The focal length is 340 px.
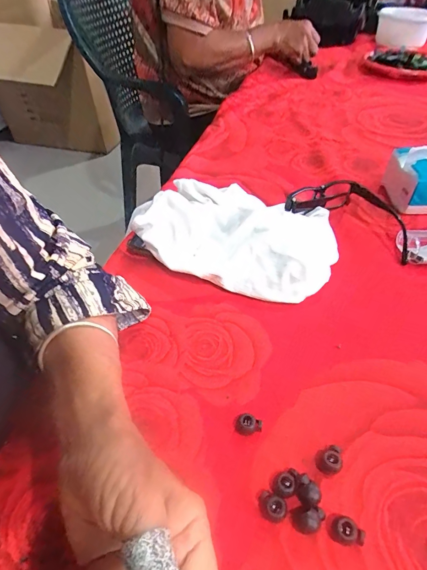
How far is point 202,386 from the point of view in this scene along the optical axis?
278mm

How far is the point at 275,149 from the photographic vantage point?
0.60 m

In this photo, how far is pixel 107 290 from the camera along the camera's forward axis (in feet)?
1.00

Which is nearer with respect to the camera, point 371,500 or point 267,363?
point 371,500

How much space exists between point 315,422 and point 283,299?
129mm

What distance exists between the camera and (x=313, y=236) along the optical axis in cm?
36.3

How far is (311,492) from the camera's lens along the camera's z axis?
204mm

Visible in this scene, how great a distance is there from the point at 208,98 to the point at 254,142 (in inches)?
12.31

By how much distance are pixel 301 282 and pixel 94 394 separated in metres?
0.21

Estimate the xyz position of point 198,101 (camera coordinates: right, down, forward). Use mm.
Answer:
(-33, -436, 877)

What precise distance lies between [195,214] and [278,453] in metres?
0.28

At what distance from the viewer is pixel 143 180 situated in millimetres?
1109

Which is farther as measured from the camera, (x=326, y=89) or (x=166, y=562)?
(x=326, y=89)

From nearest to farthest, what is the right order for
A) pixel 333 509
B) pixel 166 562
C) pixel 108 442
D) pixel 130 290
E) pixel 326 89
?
pixel 166 562 → pixel 108 442 → pixel 333 509 → pixel 130 290 → pixel 326 89

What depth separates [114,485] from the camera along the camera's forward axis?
0.16 m

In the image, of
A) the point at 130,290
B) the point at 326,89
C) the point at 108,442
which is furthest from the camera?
the point at 326,89

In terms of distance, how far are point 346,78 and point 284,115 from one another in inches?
10.14

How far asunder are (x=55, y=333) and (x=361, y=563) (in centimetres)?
25.7

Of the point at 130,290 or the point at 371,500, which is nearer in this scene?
the point at 371,500

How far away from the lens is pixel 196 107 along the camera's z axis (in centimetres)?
88.5

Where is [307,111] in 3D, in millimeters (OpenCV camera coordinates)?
(191, -346, 718)

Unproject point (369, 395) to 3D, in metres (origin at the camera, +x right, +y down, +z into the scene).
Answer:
(0.126, 0.090, 0.260)

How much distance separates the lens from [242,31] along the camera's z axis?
0.80 meters
